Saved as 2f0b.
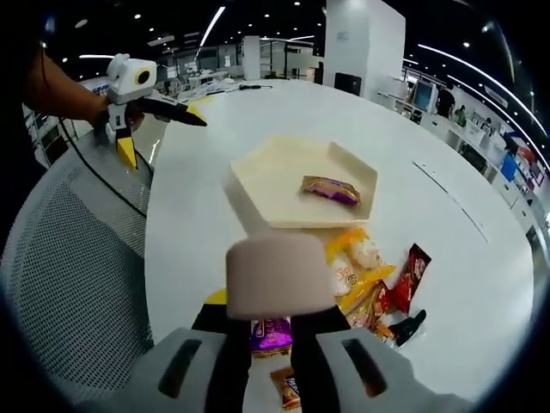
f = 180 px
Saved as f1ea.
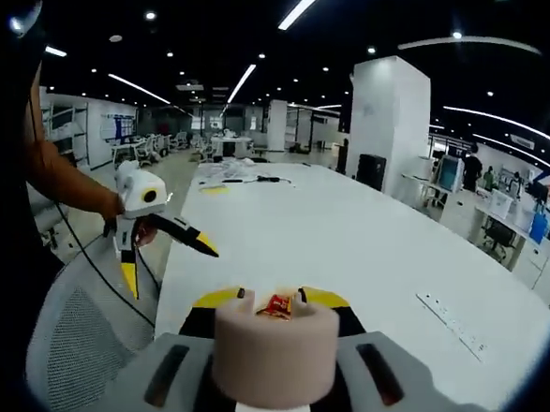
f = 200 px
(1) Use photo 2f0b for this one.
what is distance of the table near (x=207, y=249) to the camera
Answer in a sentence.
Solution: The table near (x=207, y=249) has a depth from the camera of 194mm.
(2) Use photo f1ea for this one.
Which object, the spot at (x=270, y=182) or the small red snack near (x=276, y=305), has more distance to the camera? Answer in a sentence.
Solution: Depth comparison of the spot at (x=270, y=182) and the small red snack near (x=276, y=305): the farther is the spot at (x=270, y=182).
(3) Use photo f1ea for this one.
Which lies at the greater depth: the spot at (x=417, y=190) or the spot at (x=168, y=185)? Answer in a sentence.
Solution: Of the pair the spot at (x=417, y=190) and the spot at (x=168, y=185), the one farther out is the spot at (x=168, y=185).
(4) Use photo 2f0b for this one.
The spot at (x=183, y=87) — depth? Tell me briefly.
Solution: Measured from the camera, the spot at (x=183, y=87) is 4281mm away.
